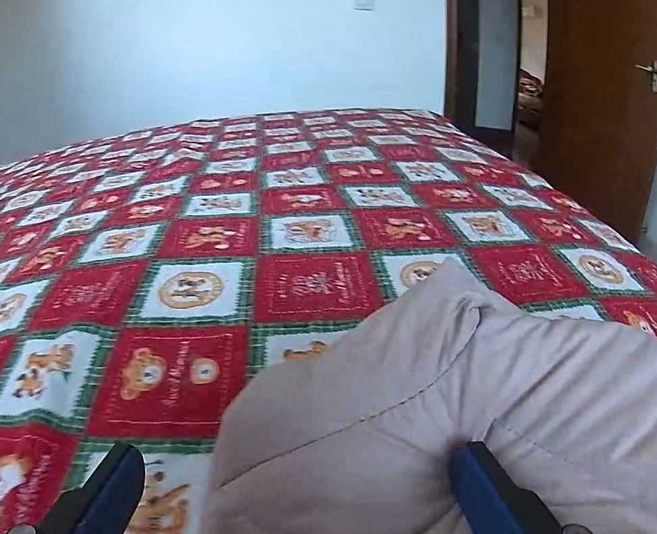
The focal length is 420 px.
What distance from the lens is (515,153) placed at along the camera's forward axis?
343.3cm

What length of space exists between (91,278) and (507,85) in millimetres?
4220

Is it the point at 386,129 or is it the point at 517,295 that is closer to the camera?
the point at 517,295

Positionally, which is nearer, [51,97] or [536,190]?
[536,190]

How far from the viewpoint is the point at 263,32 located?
177.8cm

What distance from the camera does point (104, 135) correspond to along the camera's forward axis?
5.984ft

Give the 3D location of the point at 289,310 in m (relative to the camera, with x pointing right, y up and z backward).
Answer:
(-0.028, -0.031, -0.300)

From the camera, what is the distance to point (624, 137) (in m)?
1.672

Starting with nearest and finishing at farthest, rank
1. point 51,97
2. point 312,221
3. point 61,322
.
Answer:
point 61,322, point 312,221, point 51,97

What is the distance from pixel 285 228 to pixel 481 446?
1.125 ft

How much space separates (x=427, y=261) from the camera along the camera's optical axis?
0.365 meters

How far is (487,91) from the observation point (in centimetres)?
357.9

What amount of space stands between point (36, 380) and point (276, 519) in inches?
8.83

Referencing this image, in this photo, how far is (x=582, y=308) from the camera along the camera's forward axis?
302 mm

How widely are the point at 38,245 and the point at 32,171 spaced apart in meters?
0.612

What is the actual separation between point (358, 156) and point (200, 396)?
0.524 m

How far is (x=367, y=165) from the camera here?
24.58 inches

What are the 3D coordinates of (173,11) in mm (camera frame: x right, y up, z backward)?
(-701, 1268, -1628)

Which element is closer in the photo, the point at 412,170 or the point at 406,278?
the point at 406,278

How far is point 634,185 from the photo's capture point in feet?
5.442

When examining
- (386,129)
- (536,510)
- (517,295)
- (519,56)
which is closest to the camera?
(536,510)

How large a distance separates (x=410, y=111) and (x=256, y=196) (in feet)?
2.640

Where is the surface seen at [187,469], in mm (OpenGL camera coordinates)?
(-70, -100, -181)
